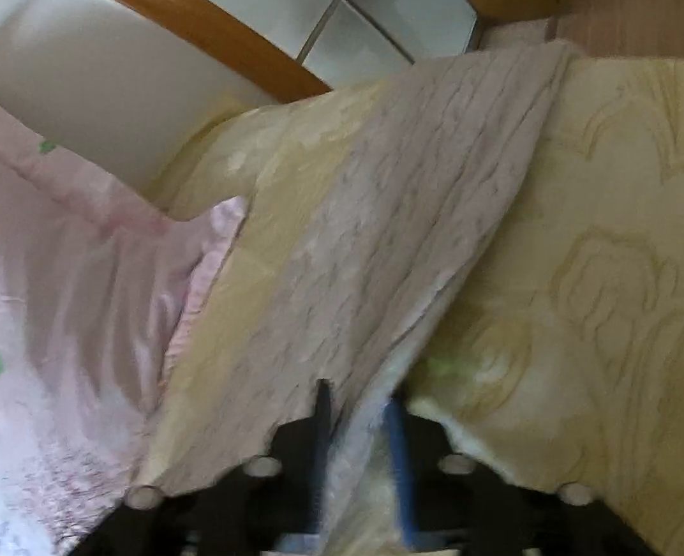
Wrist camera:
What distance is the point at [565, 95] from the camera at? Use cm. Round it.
around 11 centimeters
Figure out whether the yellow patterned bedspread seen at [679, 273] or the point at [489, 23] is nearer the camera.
the yellow patterned bedspread seen at [679, 273]
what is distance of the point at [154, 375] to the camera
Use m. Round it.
around 0.23 meters
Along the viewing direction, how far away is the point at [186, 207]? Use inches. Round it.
around 12 inches
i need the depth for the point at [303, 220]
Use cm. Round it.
around 19 centimeters
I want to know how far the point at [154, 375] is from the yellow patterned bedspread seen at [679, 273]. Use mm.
around 271 millimeters
